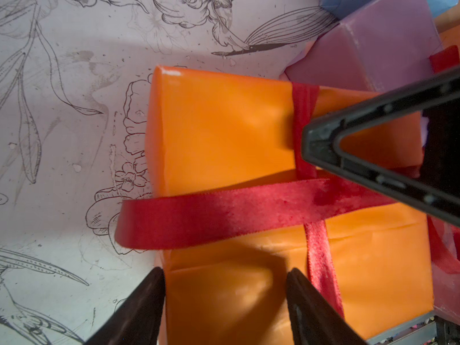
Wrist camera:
Query: How would you describe where the orange gift box seen at (218, 139) is, relative to the fingers, on all three gripper axes (inches)? Tell me briefly.
Result: Looks like 0.2 inches to the left, 2.4 inches up and 0.8 inches forward.
